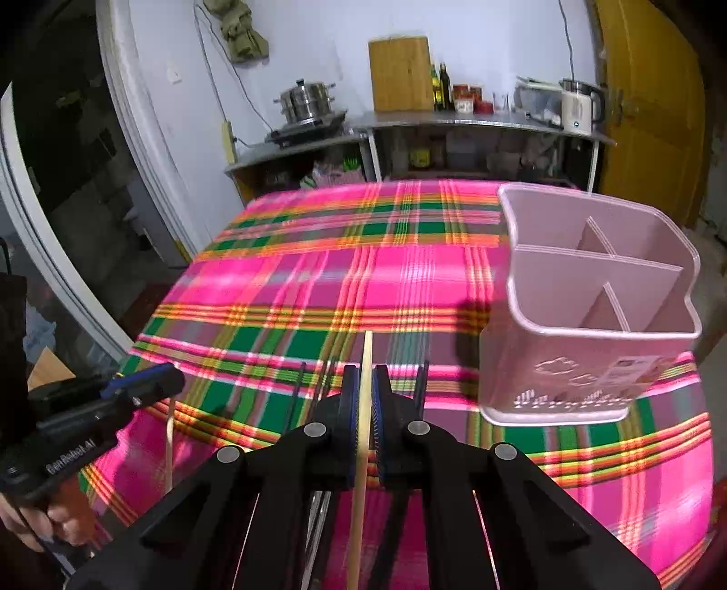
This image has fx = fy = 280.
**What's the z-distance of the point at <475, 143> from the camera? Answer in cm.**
119.0 cm.

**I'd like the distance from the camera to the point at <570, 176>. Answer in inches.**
42.3 in.

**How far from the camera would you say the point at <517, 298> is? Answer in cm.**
14.9 cm.

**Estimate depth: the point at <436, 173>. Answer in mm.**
1327 mm.

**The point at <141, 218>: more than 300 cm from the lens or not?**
No.

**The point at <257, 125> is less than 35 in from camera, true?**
No.

